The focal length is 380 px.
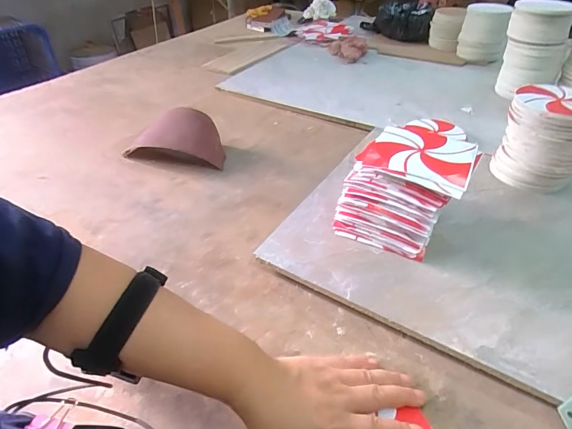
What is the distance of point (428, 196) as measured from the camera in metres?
0.395

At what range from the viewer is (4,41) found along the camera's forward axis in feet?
6.132

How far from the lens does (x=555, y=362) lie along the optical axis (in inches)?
13.82

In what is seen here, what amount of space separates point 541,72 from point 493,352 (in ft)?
2.077

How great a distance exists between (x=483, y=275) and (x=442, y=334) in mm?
101

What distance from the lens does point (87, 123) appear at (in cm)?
76.9

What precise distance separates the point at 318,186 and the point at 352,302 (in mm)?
209

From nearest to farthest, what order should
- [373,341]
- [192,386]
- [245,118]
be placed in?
[192,386], [373,341], [245,118]

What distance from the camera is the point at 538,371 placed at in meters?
0.346

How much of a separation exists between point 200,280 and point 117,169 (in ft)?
0.958

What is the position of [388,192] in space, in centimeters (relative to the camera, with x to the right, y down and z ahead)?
(11.1, -2.4, 41.9)

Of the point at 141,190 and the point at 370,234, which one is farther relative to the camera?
the point at 141,190

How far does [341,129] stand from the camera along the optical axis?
29.16 inches

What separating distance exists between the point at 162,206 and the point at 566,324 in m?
0.490

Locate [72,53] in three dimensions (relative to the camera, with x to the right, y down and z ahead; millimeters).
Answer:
(-1198, -903, 2068)

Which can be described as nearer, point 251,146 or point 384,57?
point 251,146

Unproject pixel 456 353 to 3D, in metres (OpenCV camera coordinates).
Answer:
(0.154, 0.126, 0.360)

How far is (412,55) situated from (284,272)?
843 millimetres

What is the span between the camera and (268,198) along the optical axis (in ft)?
1.861

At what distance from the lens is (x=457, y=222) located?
0.497 m

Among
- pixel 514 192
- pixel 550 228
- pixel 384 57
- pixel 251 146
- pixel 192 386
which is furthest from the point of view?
pixel 384 57

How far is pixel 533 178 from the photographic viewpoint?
538 mm
